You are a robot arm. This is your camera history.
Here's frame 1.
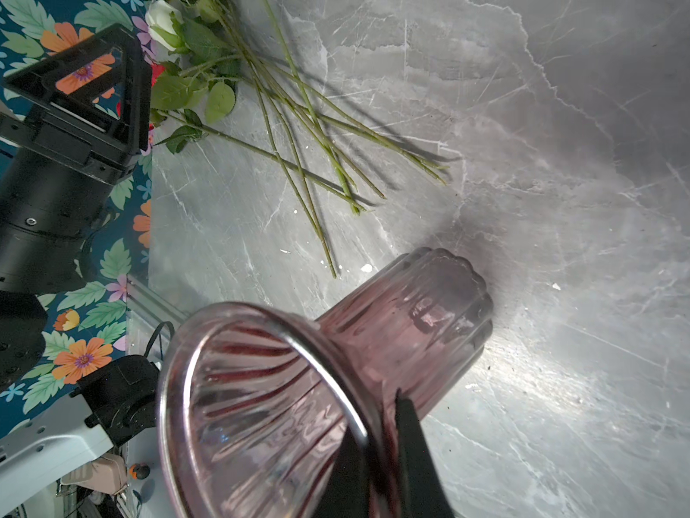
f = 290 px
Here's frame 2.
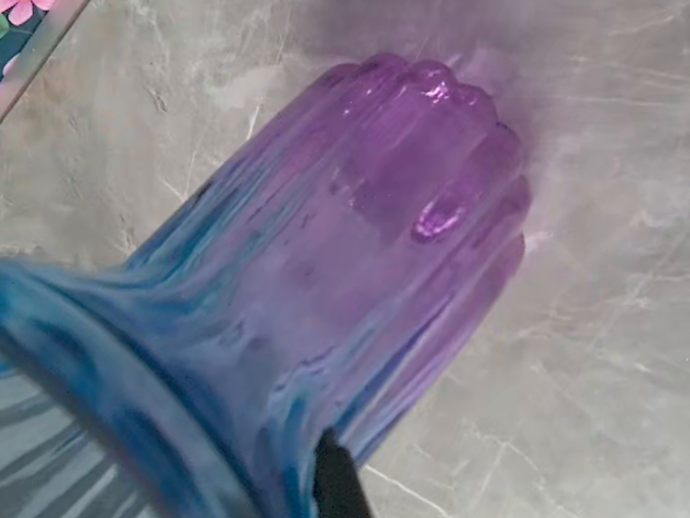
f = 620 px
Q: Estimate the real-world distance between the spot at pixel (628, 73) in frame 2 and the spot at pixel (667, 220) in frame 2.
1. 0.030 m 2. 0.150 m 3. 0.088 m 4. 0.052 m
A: 4
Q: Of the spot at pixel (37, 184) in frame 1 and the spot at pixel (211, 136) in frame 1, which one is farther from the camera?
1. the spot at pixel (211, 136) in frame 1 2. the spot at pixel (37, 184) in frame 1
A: 1
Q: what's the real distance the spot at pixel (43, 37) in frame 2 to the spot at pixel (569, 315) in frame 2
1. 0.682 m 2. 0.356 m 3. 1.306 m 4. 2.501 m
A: 2
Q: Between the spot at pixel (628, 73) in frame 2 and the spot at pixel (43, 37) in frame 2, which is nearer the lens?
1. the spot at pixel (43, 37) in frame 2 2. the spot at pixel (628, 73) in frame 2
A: 2
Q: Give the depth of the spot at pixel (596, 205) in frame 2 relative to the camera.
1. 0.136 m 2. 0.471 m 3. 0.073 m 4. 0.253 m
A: 4
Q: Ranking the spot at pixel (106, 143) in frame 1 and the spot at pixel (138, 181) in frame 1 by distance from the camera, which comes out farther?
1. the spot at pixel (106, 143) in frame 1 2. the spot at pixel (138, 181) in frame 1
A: 2
